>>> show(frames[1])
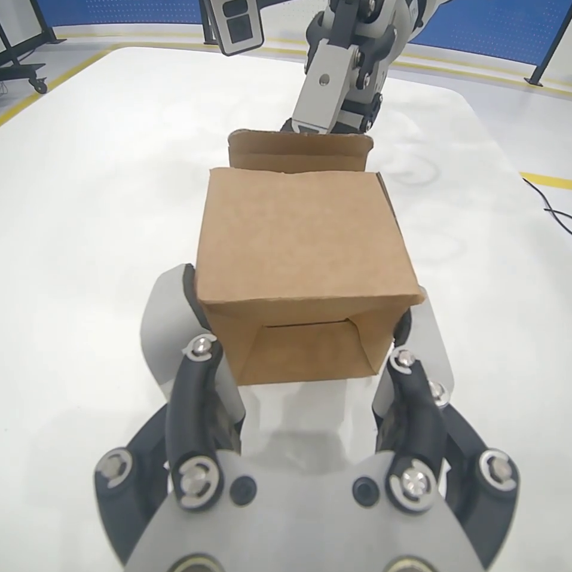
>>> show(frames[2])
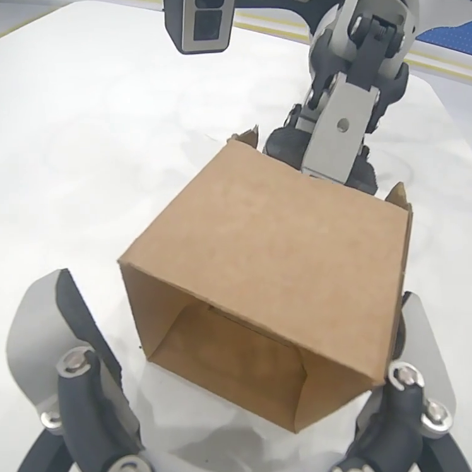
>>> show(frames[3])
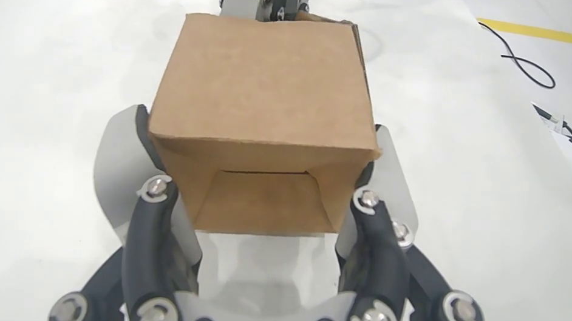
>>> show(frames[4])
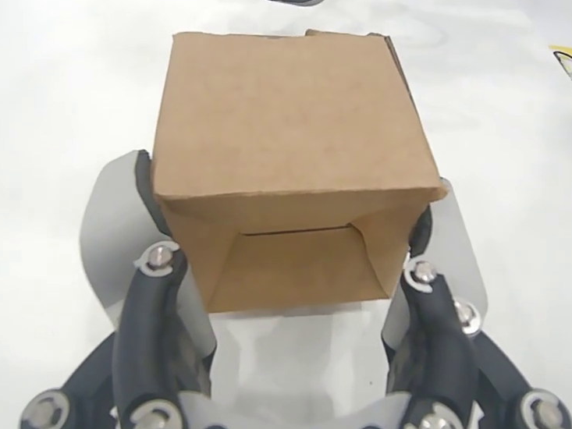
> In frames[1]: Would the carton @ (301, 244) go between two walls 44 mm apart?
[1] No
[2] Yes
[1] No
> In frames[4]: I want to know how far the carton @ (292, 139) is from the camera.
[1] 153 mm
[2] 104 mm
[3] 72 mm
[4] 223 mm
[2] 104 mm
